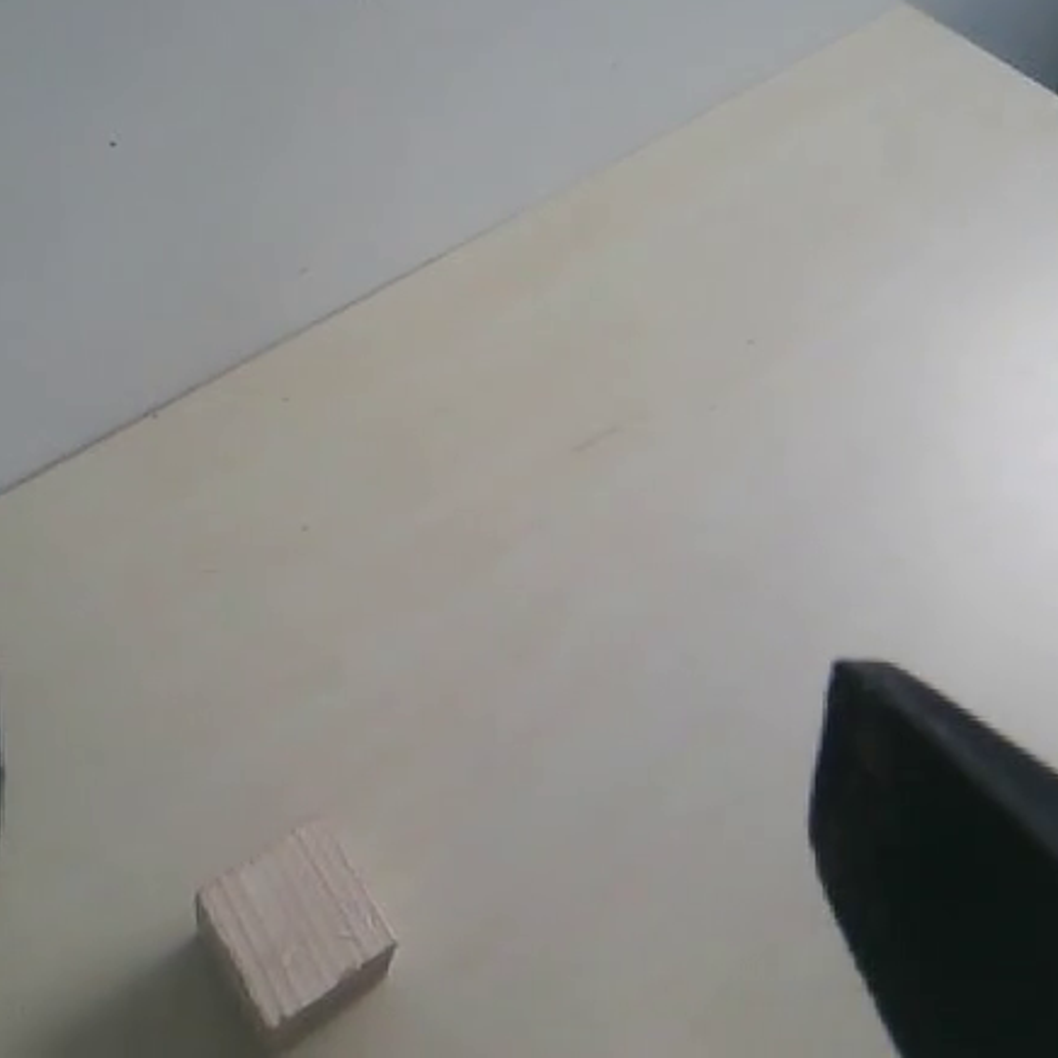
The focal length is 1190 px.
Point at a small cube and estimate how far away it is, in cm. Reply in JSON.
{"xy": [297, 928], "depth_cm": 38.8}
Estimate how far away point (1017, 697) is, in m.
0.520
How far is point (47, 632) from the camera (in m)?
0.494
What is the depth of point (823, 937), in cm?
45.1
